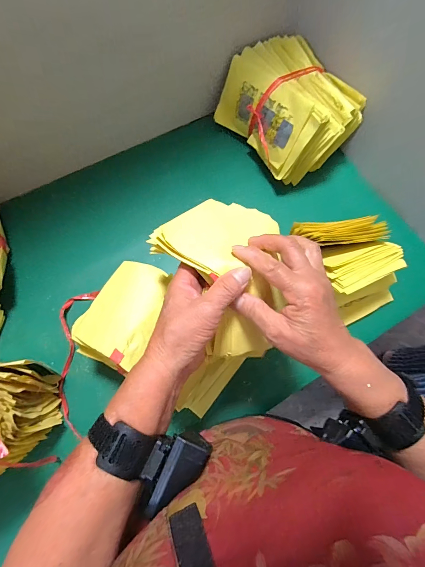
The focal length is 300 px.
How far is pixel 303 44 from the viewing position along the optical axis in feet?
1.957

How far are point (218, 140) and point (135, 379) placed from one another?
60.0 cm

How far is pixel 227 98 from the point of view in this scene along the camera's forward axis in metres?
0.624

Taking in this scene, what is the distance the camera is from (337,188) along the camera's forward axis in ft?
2.103

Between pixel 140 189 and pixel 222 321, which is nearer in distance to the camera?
pixel 222 321

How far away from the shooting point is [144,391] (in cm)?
25.1

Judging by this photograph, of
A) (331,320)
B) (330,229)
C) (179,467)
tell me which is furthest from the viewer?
(330,229)

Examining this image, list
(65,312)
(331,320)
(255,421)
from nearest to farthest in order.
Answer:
(331,320), (255,421), (65,312)

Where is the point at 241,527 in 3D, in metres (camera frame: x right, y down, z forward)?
(0.019, 0.158, 0.194)

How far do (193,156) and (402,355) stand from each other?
42.07 inches

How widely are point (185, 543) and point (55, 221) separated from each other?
1.862ft

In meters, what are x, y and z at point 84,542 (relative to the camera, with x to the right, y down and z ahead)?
(-0.094, 0.190, 0.220)

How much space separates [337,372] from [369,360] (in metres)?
0.035

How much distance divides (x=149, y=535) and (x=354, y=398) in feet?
0.651

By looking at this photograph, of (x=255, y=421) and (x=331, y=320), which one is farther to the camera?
(x=255, y=421)

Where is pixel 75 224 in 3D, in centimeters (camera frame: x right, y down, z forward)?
(-27.5, -11.8, 60.0)

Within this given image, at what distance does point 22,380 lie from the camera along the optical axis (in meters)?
0.393

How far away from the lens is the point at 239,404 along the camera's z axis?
19.53 inches

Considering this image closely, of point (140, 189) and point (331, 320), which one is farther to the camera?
point (140, 189)

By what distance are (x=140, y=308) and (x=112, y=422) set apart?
0.156 metres

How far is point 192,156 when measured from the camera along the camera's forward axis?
683 millimetres

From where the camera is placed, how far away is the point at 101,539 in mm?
227

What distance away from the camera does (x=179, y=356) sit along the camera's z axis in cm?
26.3
